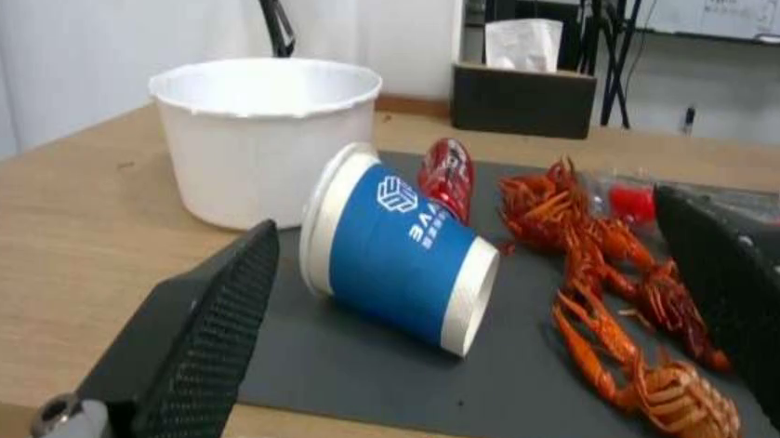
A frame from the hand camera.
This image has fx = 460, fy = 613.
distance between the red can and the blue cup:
0.104 metres
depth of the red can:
0.373 metres
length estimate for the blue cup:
0.130 metres
